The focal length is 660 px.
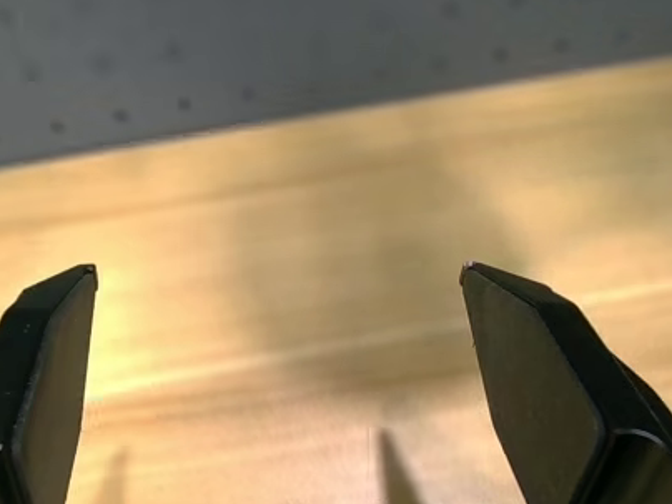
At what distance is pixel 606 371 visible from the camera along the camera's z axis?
94mm

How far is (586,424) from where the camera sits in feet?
0.289

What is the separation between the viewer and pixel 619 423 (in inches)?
3.31

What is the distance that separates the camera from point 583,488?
0.089m

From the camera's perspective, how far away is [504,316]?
118 mm

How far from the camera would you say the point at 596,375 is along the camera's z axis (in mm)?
92
